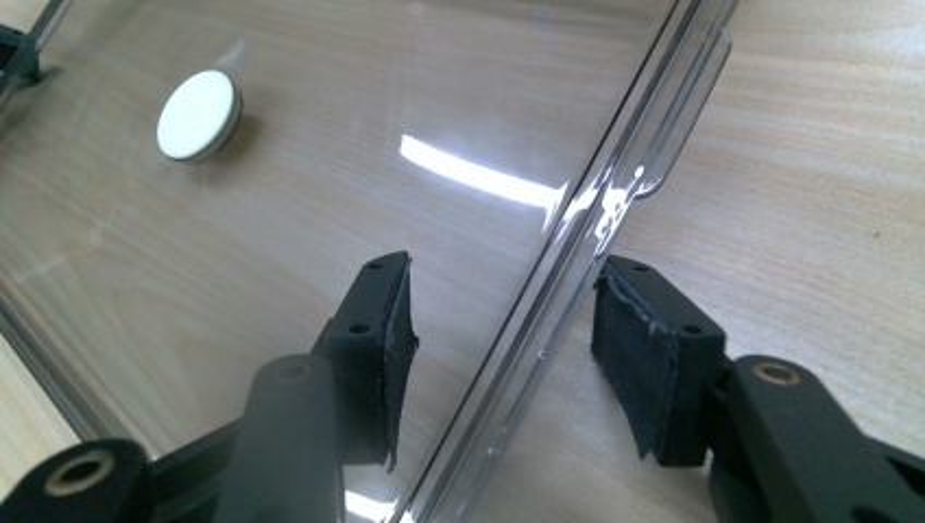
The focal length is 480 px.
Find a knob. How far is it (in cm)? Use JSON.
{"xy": [199, 116], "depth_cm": 17.1}
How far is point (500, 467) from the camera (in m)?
0.106
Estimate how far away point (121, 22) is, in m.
0.246
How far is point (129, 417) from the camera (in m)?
0.143
